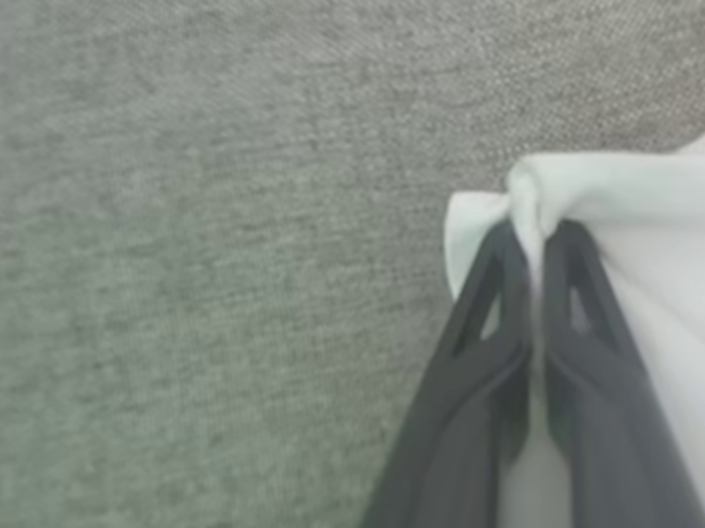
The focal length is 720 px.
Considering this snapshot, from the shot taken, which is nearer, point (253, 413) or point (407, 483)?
point (407, 483)

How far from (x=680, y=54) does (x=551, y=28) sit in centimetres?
1.8

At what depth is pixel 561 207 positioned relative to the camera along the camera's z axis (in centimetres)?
9.1

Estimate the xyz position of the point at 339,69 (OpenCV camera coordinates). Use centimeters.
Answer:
(-0.2, -2.7, 10.1)

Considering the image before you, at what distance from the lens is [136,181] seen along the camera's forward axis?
10.6cm

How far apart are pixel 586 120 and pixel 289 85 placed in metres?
0.04

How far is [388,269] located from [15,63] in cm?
6.1

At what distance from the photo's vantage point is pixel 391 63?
0.323ft

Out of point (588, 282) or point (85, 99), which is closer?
point (588, 282)

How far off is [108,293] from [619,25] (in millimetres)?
76

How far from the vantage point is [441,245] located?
94 millimetres

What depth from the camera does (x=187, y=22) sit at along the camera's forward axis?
10.7cm

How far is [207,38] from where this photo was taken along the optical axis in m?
0.11

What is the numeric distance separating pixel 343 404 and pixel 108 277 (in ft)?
0.12

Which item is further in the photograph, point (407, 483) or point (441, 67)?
point (441, 67)

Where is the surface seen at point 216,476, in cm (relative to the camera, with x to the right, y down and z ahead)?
(-1.6, 2.6, 10.0)

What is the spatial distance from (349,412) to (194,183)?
1.44 inches

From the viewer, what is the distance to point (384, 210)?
97mm

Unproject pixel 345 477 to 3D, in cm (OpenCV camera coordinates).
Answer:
(0.0, 2.6, 9.6)

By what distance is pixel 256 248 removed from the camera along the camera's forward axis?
0.331ft

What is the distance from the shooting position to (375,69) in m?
0.10
